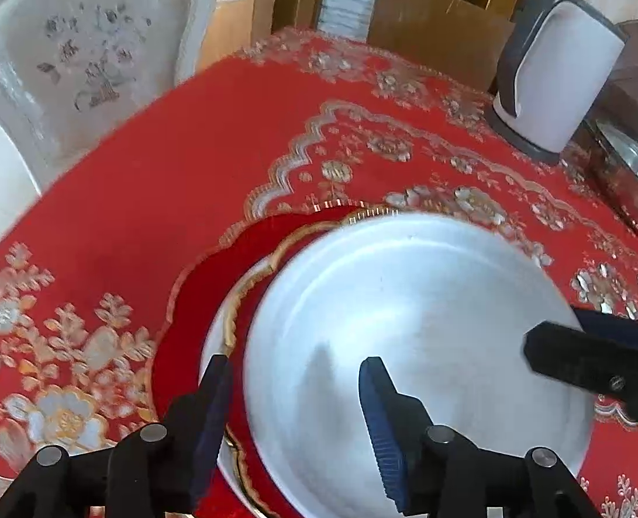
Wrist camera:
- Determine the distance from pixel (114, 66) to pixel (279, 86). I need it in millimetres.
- About 373mm.
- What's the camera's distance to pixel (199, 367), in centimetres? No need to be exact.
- About 14cm.
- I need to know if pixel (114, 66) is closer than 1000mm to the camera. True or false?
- True.
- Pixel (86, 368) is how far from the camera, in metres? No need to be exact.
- About 0.16m.
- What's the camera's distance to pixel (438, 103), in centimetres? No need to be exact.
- About 46cm.
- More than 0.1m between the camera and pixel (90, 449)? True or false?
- True.
